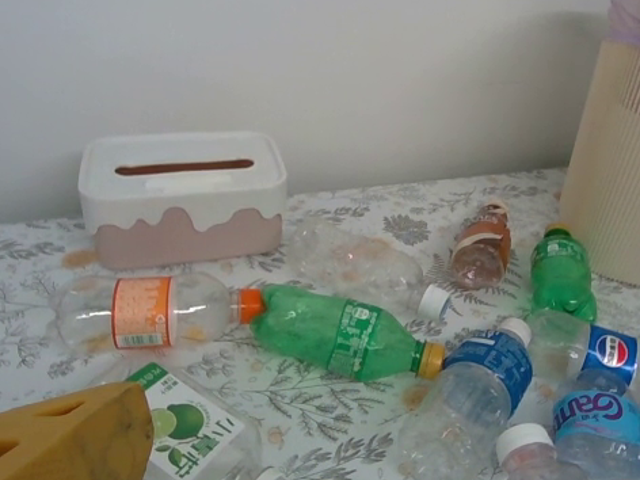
1. If the lime-label bottle near [191, 431] slid steadily rightward across the picture while the long green bottle near [336, 334] stayed put, would their side-to-side gap shrink at first?
a. no
b. yes
b
2. Which of right or left would make the claim 'the long green bottle near [336, 334] isn't on the gripper's ___' the truth, judging by the camera view?
a. left
b. right
b
3. If you convert top-origin pixel y to y-up coordinates using y' = height - y, which has the larger y', the lime-label bottle near [191, 431] or the long green bottle near [336, 334]?
a. the lime-label bottle
b. the long green bottle
b
4. If I add a logo on one half, which half keeps it off the lime-label bottle near [191, 431], left or right?
a. left
b. right
b
